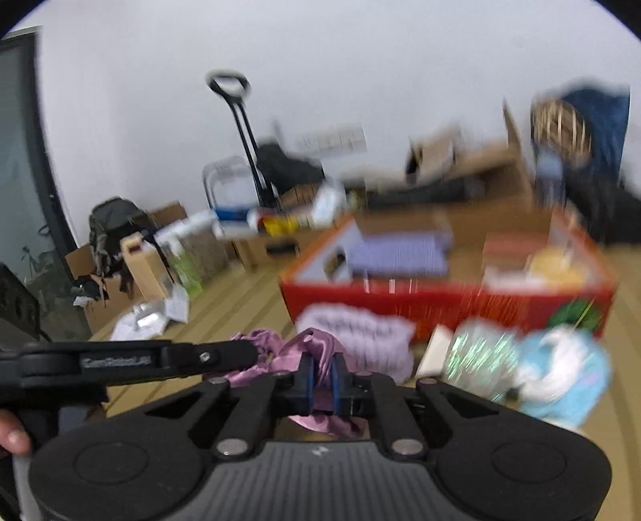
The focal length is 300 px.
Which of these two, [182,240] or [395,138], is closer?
[182,240]

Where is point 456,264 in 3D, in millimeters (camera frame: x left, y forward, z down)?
(-191, 390, -35)

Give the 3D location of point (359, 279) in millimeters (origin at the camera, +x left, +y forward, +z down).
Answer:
(-53, 416, -14)

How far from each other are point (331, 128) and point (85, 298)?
1.39 meters

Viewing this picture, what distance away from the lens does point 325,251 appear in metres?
0.39

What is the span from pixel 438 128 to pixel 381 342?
88.1 centimetres

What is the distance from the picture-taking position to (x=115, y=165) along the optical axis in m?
1.39

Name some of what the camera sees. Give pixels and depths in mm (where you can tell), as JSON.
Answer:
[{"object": "red box", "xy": [440, 308], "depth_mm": 235}, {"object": "flat purple cloth", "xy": [400, 257], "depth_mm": 390}, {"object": "iridescent mesh puff", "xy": [476, 357]}]

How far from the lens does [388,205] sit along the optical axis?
52.9cm

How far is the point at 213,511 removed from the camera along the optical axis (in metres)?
0.04

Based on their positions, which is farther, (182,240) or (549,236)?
(182,240)

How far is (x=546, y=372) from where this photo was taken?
0.15m

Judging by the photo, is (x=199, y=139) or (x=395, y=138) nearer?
(x=395, y=138)

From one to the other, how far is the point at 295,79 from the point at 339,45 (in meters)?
0.21

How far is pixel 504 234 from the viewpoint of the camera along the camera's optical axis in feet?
1.22

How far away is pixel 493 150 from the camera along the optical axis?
677mm

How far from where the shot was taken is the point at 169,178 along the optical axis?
4.271ft

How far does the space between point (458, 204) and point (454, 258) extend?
12.0cm
